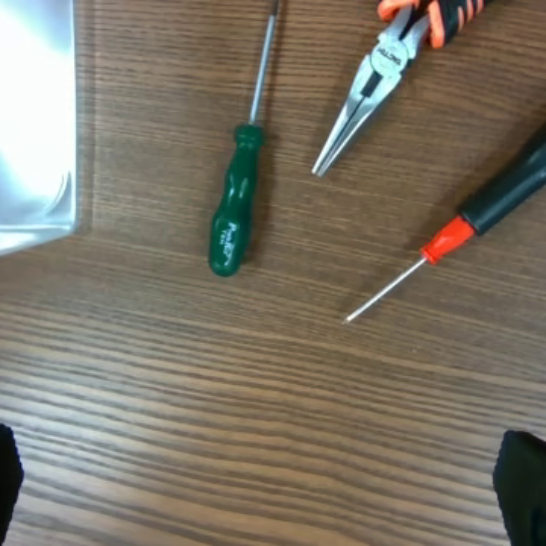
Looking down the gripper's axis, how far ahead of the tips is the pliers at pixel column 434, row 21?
approximately 16.4 centimetres
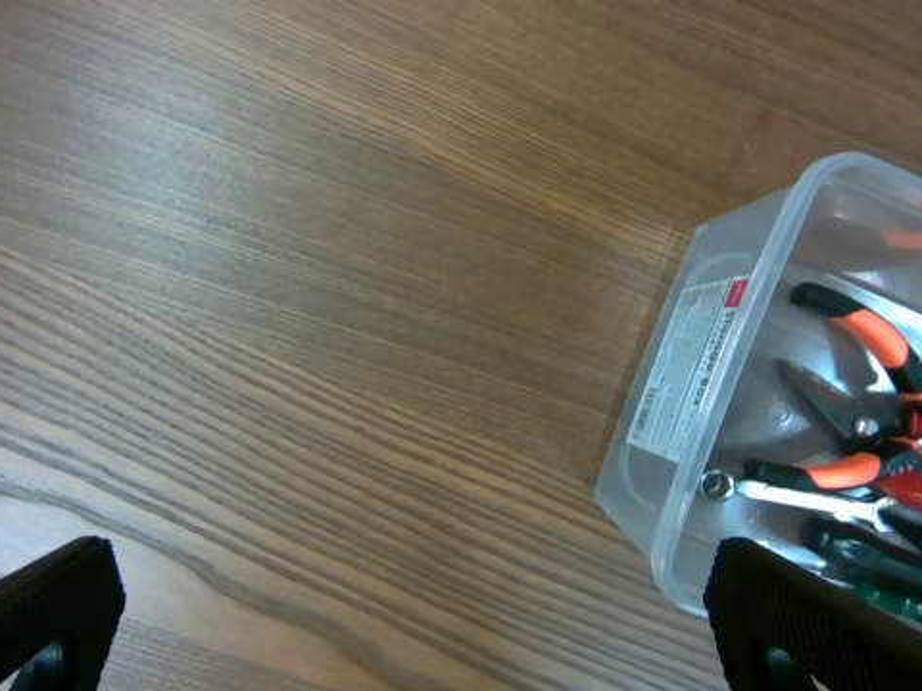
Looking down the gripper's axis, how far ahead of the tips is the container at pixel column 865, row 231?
approximately 25.7 centimetres
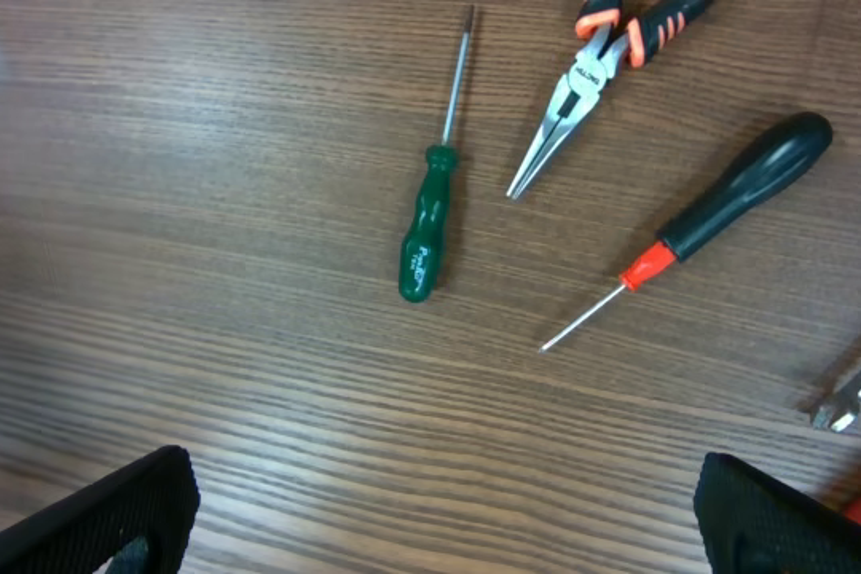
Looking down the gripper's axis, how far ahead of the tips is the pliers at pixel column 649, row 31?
approximately 16.5 centimetres
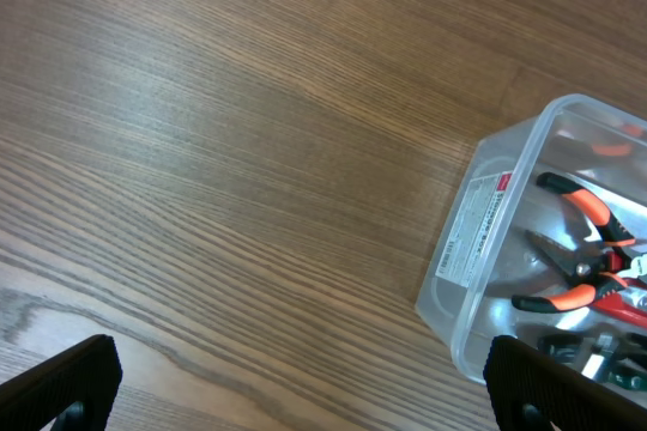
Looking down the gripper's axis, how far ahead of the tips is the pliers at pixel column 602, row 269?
approximately 20.3 centimetres
